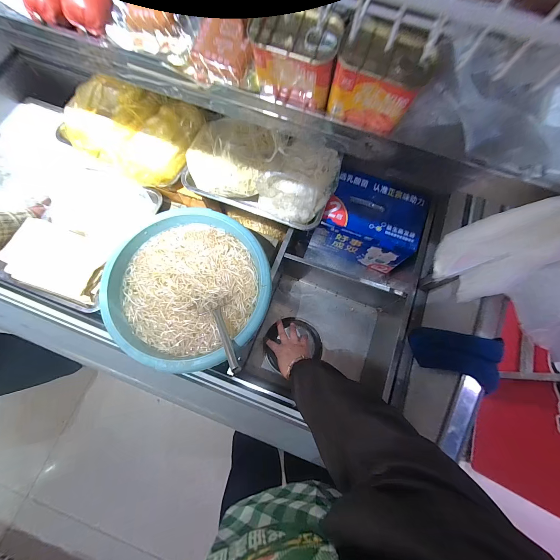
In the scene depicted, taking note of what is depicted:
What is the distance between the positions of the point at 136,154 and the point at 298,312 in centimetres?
64.6

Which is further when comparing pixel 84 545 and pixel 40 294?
pixel 84 545

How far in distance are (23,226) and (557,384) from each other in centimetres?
164.9

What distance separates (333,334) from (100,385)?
3.661 feet

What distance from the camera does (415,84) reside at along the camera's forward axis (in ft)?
0.86

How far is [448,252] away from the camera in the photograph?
40.7 centimetres

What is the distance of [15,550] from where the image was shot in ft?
3.35

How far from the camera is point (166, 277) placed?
63.4 centimetres

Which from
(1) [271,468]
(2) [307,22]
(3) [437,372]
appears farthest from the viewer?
(1) [271,468]

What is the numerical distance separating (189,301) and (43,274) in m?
0.46

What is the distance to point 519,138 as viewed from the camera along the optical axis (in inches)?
12.47

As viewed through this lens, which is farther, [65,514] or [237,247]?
[65,514]

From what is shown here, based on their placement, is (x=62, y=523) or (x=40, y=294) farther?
(x=62, y=523)

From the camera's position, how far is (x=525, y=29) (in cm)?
13.7

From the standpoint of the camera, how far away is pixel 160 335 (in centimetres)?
59.7

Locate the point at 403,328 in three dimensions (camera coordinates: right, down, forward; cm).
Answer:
(31.3, 12.4, 65.4)

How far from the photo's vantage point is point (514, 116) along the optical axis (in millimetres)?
315

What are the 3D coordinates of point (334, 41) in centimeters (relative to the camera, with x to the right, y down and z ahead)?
(5.6, -24.6, 26.7)

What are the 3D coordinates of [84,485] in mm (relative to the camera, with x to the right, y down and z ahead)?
(-856, 898, 1132)

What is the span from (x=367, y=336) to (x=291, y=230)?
1.381ft

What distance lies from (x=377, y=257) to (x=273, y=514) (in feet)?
2.32

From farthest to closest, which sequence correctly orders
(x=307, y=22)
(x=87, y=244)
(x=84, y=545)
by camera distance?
(x=84, y=545) > (x=87, y=244) > (x=307, y=22)

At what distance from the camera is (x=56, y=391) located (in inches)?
46.34
